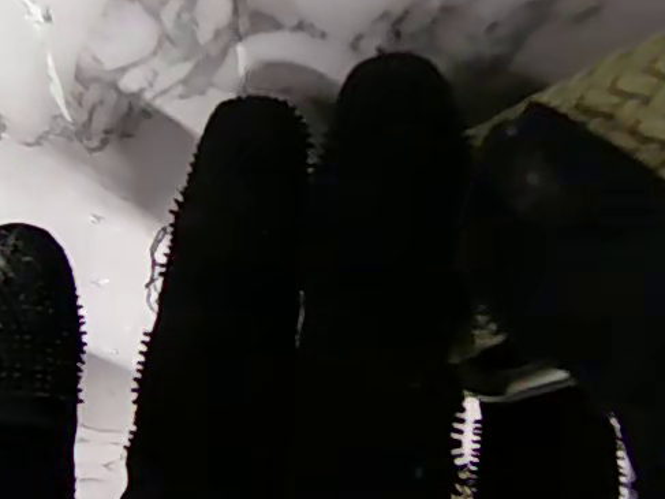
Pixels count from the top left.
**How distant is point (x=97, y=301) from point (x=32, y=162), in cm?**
5.5cm.

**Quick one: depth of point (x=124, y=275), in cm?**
17.4cm.

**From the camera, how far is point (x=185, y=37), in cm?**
11.2cm.

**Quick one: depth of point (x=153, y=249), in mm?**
163mm.

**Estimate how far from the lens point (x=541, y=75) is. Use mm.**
112mm.

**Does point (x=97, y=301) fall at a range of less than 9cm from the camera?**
Nope.

